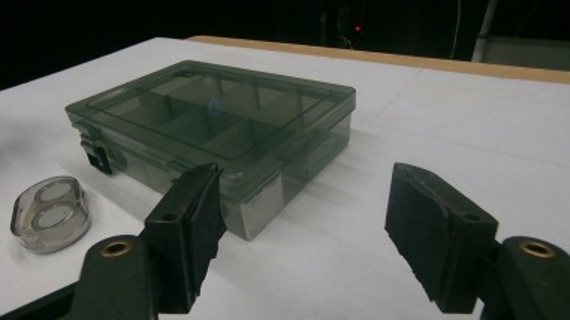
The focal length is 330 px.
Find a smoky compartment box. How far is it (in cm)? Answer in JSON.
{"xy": [259, 123], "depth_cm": 22.2}
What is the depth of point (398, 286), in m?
0.160
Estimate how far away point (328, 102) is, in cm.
22.5
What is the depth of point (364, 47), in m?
1.680
